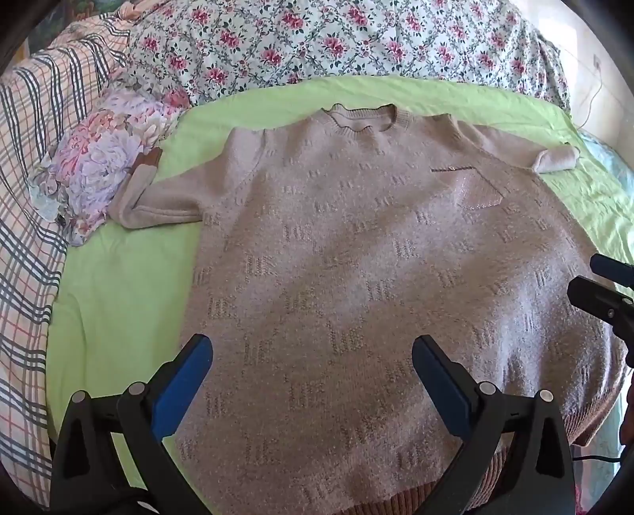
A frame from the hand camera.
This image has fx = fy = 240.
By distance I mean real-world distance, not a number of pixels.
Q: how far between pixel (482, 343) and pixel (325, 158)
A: 28.0 cm
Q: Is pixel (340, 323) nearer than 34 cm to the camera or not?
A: yes
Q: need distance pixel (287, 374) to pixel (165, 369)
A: 9.4 cm
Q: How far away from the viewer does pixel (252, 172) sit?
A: 30.7 cm
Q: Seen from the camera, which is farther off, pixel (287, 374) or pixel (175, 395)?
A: pixel (287, 374)
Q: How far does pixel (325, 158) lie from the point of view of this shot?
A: 30.4 cm
